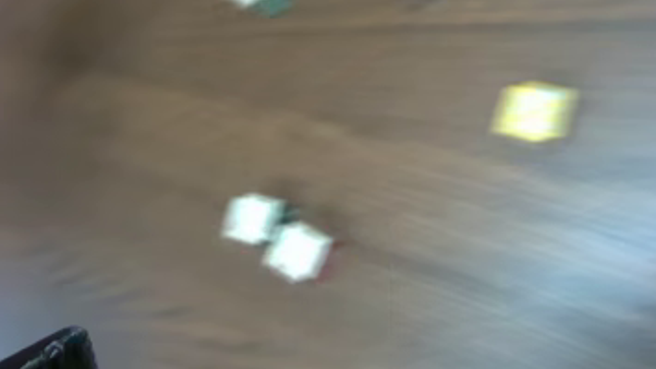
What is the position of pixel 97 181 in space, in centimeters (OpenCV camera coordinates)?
(-20.2, -0.4, 55.1)

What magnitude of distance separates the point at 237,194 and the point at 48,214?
0.21 m

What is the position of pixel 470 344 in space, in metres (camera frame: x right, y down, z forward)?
(0.088, 0.097, 0.367)

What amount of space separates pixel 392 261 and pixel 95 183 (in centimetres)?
29.5

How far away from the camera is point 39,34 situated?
2.056ft

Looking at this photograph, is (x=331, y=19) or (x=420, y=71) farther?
(x=331, y=19)

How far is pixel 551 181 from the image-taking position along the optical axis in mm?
355

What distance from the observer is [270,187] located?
1.500 ft

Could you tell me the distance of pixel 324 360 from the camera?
0.42m

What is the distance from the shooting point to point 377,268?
1.328ft

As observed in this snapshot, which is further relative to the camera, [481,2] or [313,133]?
[313,133]

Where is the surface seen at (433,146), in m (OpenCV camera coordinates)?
(0.071, -0.026, 0.396)

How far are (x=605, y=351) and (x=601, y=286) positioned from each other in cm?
3.5

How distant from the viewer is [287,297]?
436 mm

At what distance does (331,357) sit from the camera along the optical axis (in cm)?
41.3

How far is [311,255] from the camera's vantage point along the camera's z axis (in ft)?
1.30

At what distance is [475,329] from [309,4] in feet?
0.89

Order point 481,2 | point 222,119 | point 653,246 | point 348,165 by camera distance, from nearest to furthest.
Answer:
point 653,246
point 481,2
point 348,165
point 222,119

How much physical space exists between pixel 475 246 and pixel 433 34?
149 mm

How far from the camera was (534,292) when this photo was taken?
0.35m

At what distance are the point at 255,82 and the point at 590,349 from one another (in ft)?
1.01

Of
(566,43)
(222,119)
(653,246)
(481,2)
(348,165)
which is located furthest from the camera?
(222,119)

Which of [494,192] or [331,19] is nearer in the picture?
[494,192]
